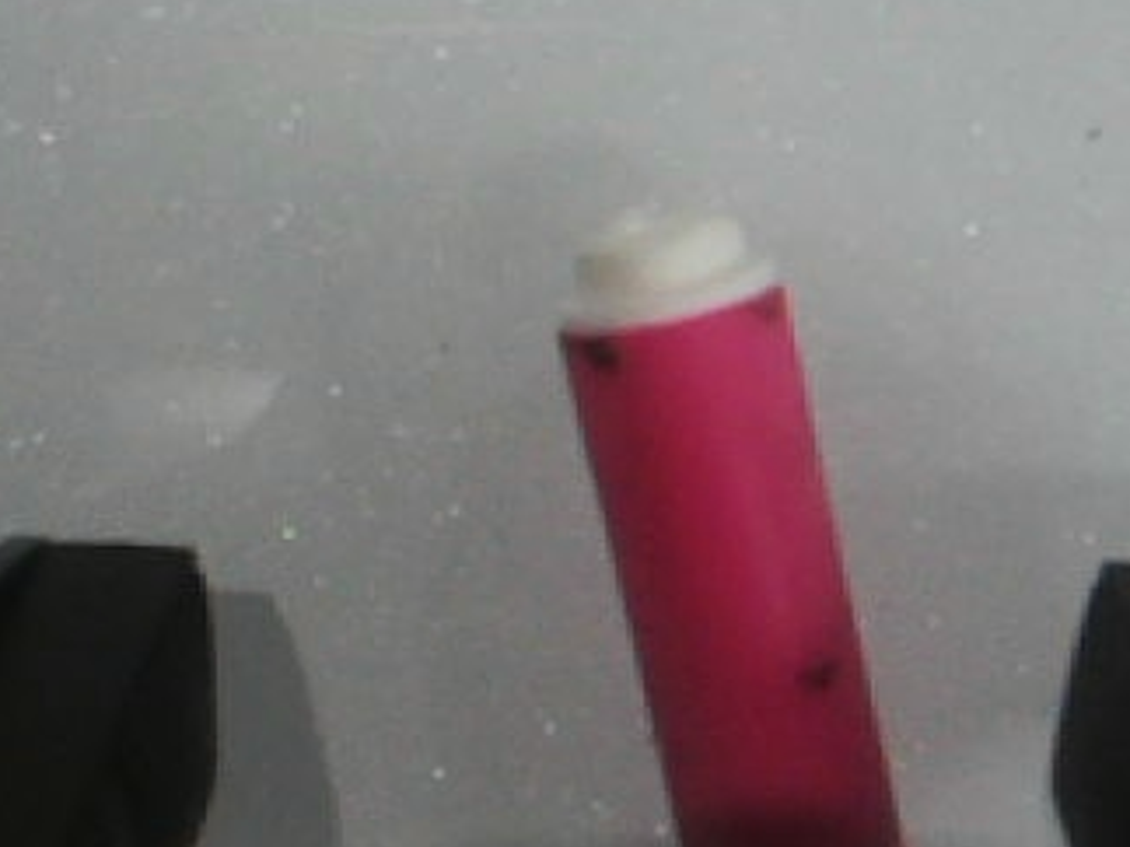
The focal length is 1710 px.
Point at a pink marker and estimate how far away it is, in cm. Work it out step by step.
Location: (750, 705)
Edge pixels: (663, 761), (875, 712)
Apparent size = sqrt((875 - 663)^2 + (761 - 712)^2) = 218 px
Actual size: about 1.5 cm
Distance = focal length * actual size / apparent size = 1710 * 1.5 / 218 = 11.8 cm
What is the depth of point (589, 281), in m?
0.119
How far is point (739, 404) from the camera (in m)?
0.114
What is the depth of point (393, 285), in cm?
12.7
